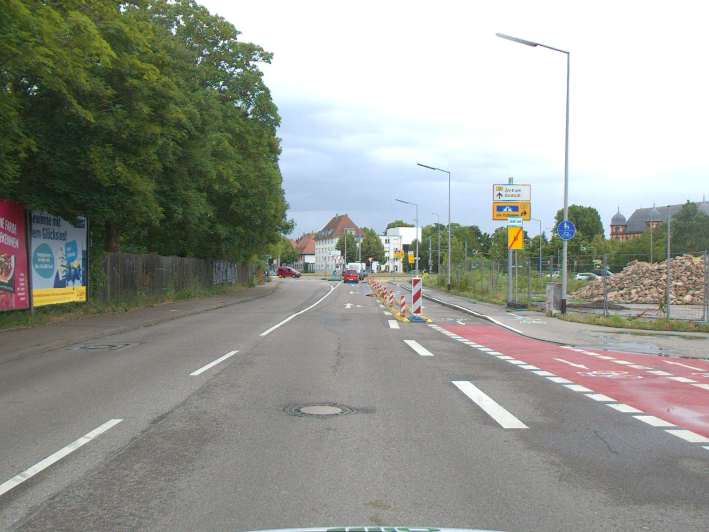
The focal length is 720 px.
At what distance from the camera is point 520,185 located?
3009 cm

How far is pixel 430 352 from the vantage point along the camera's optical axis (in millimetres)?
12793

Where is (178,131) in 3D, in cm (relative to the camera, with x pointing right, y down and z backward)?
(-581, -423, -2350)

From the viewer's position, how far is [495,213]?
3005cm

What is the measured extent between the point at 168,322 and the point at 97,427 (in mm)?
14106

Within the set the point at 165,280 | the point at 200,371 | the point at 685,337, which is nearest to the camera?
the point at 200,371

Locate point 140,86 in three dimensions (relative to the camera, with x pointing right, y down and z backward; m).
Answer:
(-5.77, -4.62, -19.21)

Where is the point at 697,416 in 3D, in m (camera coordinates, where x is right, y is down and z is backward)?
(3.62, 1.51, -7.60)

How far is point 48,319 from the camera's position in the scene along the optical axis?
18167mm

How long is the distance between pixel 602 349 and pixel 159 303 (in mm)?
18443

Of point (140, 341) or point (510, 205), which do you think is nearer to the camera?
point (140, 341)

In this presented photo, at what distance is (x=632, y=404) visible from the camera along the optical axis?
27.0 ft

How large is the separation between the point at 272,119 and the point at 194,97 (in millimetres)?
15202

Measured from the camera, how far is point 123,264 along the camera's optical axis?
85.6 ft

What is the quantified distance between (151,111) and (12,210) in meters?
4.19

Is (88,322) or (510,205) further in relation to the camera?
(510,205)

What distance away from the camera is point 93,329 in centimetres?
1650

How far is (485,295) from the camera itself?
37049 millimetres

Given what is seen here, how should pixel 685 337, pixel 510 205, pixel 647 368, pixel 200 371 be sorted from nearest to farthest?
pixel 200 371 < pixel 647 368 < pixel 685 337 < pixel 510 205

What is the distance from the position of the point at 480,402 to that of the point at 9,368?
7.17 m

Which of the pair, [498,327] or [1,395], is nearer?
[1,395]

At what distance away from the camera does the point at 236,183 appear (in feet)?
106

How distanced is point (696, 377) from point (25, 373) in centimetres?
968
